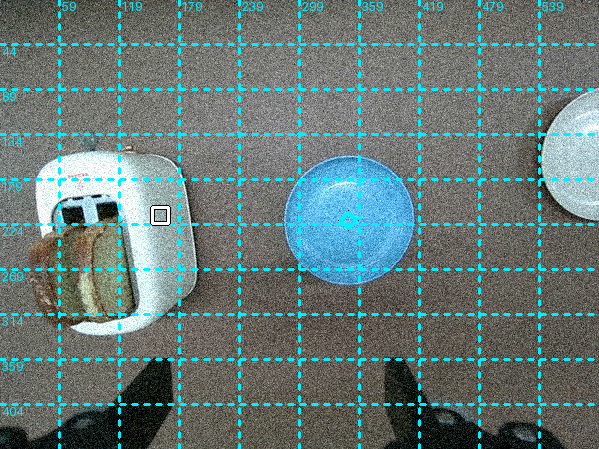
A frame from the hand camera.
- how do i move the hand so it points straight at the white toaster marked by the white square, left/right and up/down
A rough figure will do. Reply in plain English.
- 17 cm to the left and 5 cm up, then it's aligned.
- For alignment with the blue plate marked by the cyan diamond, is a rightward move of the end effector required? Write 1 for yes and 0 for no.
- 1
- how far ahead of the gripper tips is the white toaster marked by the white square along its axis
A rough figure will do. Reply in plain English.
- 30 cm from the fingertips.
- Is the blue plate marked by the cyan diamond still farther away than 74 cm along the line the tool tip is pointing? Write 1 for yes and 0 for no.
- 0
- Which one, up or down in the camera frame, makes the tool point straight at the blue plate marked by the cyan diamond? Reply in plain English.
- Up, as the camera sees it.
